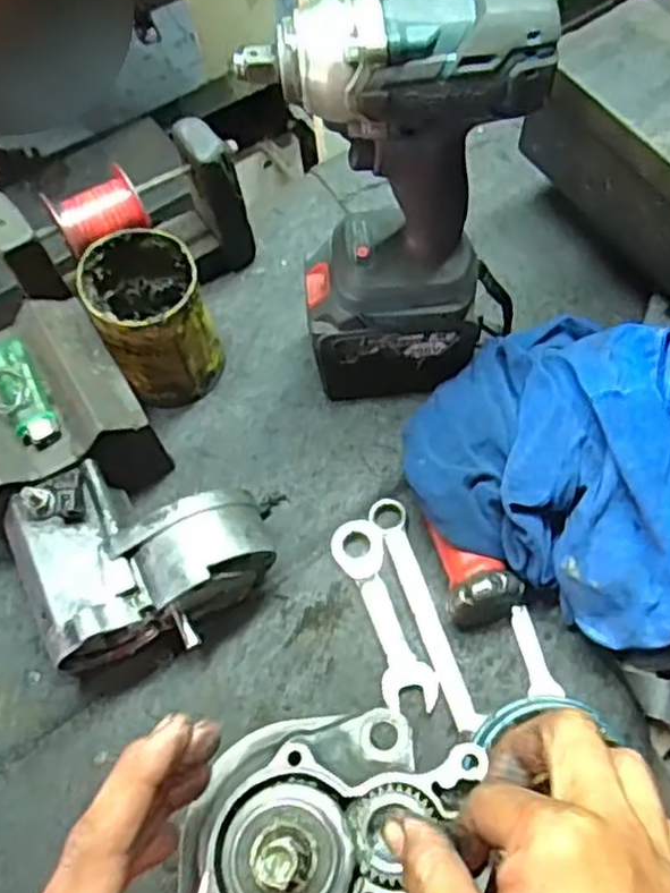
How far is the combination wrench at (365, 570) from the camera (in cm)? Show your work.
Opposite edges: (357, 519), (426, 713)
Real size parallel to the image plane ≈ 13.5 cm
Size in pixels = √((426 - 357)² + (713 - 519)²) = 206 px
Focal length ≈ 790 px
Distance from the camera = focal length × real size / size in pixels = 790 × 13.5 / 206 = 51.8 cm
